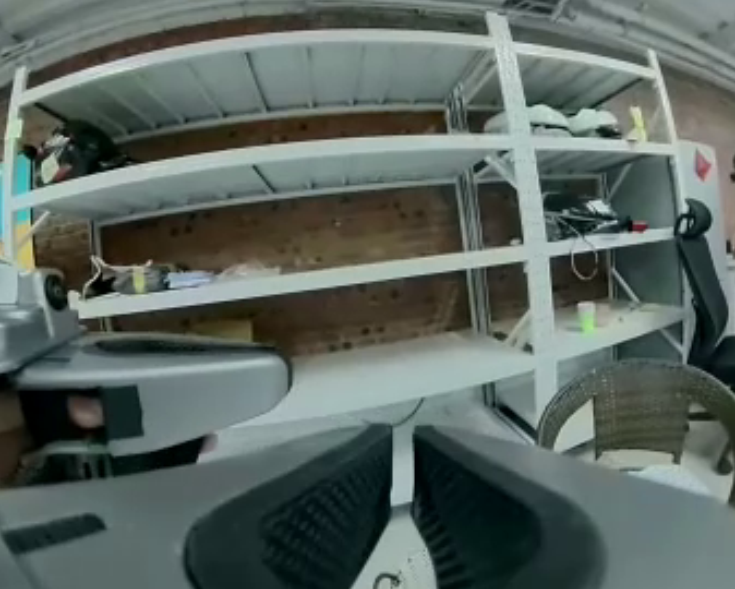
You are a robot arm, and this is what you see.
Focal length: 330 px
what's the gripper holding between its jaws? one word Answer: nothing
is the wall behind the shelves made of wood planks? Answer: no, it's brick
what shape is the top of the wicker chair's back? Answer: a rounded arch
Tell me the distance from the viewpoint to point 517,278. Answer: 1.81 m.
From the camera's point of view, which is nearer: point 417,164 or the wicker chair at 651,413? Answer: The wicker chair at 651,413.
